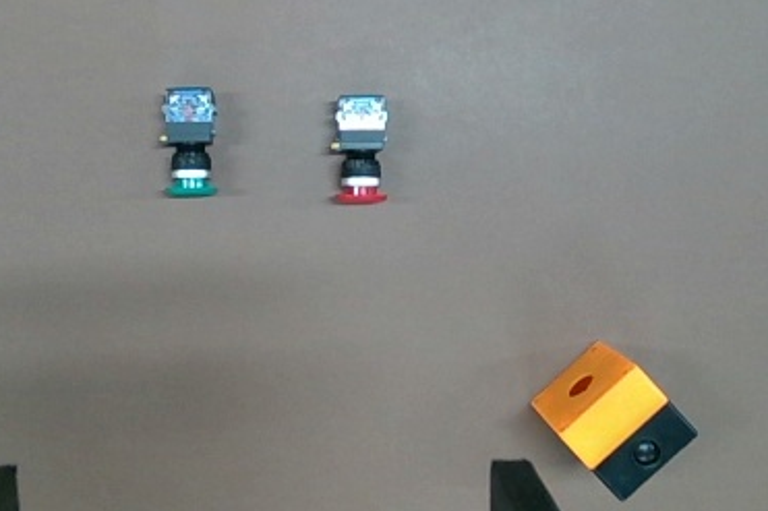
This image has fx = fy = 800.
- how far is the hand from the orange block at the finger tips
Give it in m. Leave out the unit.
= 0.437
